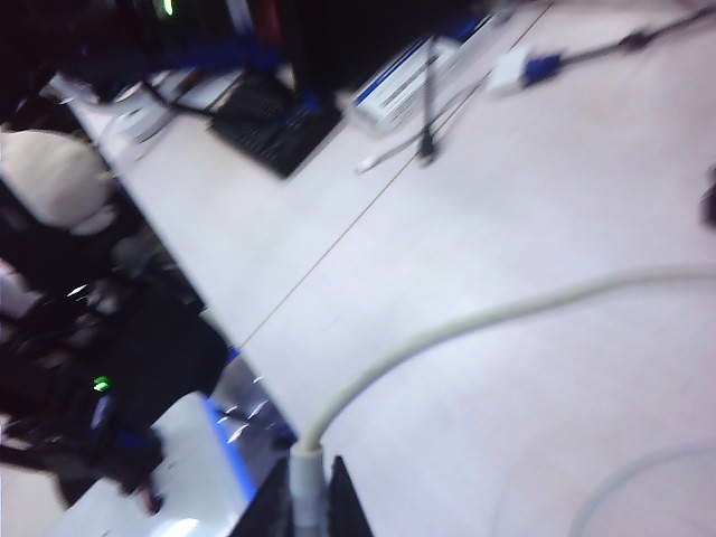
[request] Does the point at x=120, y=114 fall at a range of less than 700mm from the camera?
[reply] No.
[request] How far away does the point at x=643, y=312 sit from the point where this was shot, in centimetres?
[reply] 35.4
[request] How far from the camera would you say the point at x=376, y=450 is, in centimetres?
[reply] 40.7
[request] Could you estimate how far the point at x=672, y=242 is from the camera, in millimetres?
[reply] 372
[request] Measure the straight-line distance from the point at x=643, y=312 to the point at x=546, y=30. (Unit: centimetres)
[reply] 40.4
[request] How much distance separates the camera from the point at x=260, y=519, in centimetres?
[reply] 7.8
